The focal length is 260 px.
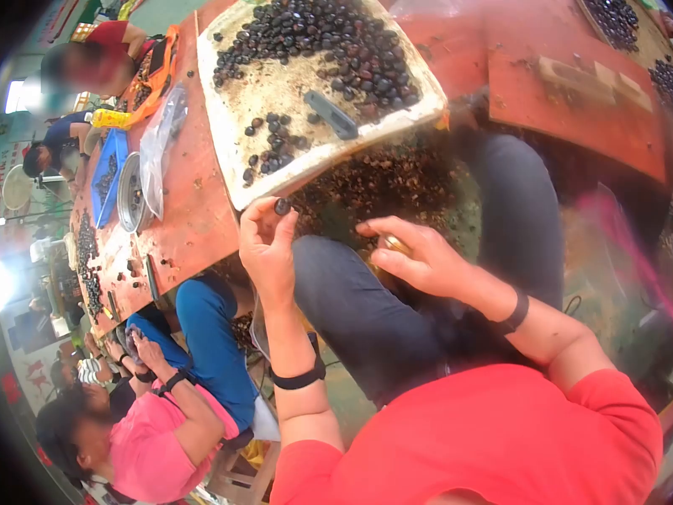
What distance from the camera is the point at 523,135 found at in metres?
0.601

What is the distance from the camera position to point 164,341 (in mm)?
718

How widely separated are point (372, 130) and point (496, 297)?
1.035 feet

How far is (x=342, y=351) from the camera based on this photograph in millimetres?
440

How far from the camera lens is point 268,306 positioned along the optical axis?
0.323 meters

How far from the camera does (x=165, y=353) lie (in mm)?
636

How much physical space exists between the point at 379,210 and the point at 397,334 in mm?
469

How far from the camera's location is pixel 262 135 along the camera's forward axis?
0.475 metres

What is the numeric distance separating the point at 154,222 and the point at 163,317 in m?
0.584

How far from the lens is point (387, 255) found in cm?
26.9

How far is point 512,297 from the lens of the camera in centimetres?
26.2

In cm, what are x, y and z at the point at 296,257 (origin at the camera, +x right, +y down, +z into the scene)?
(-6.8, 0.8, 44.3)

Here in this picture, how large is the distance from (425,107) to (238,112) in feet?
1.290

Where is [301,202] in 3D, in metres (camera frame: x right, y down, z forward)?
(-0.121, -0.172, 0.879)

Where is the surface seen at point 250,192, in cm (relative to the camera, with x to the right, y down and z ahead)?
(-16.7, -11.6, 47.4)

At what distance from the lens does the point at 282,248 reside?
0.304m

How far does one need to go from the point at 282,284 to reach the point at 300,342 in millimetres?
91

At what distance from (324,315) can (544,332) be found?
342 millimetres
